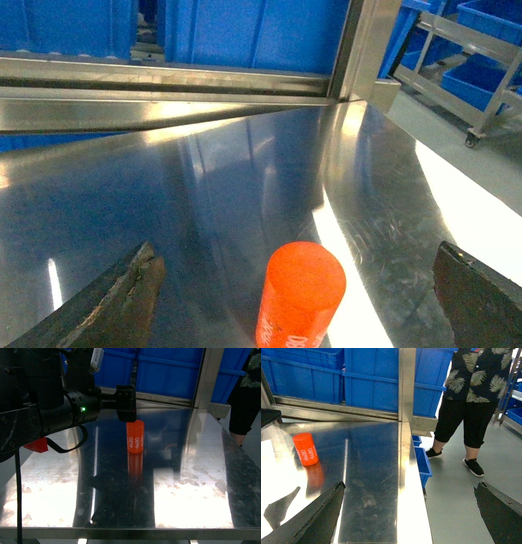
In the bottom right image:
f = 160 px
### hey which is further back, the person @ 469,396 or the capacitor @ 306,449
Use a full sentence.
For the person @ 469,396 versus the capacitor @ 306,449, the deeper object is the person.

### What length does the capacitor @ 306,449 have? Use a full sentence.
The true length of the capacitor @ 306,449, not its pixel size, is 9.5 centimeters.

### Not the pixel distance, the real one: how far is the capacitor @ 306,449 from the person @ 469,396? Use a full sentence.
Measured in 3D, the distance from the capacitor @ 306,449 to the person @ 469,396 is 132.4 centimeters.

